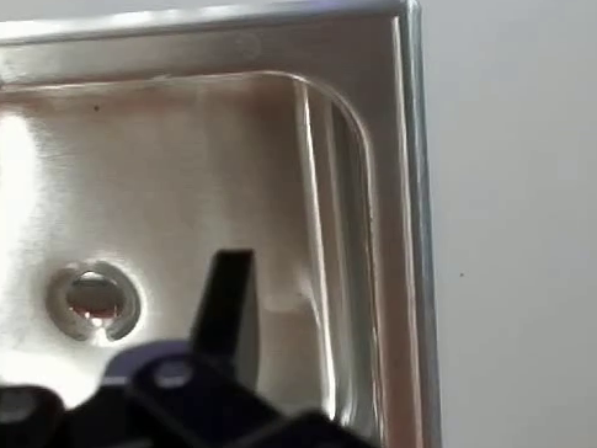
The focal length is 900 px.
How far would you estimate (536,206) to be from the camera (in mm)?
470

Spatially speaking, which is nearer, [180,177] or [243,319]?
[243,319]

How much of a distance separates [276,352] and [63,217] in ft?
0.564

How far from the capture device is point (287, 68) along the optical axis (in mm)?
452

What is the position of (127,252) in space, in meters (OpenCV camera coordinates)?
(-0.116, 0.019, 0.617)

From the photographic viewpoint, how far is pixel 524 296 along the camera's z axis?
491 mm

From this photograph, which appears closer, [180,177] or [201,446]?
[201,446]

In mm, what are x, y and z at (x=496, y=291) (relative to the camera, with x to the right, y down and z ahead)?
(108, 37, 491)

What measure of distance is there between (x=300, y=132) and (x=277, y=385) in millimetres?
191

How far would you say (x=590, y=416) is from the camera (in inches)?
20.38

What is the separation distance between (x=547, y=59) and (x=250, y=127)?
196 millimetres

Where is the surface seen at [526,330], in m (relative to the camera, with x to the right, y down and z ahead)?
(0.126, 0.059, 0.499)

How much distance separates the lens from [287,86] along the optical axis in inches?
21.48

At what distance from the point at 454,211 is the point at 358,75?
3.52 inches

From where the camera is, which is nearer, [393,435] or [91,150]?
[393,435]

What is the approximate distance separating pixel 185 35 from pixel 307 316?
237 mm

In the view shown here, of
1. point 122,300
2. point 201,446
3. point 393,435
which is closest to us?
point 201,446

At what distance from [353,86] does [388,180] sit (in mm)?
53

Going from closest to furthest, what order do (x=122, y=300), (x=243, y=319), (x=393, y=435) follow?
(x=243, y=319) → (x=393, y=435) → (x=122, y=300)

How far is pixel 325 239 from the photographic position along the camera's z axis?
577mm

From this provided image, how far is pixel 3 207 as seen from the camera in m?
0.618

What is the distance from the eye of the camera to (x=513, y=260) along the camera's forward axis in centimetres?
48.3

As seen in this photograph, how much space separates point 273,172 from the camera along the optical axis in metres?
0.573
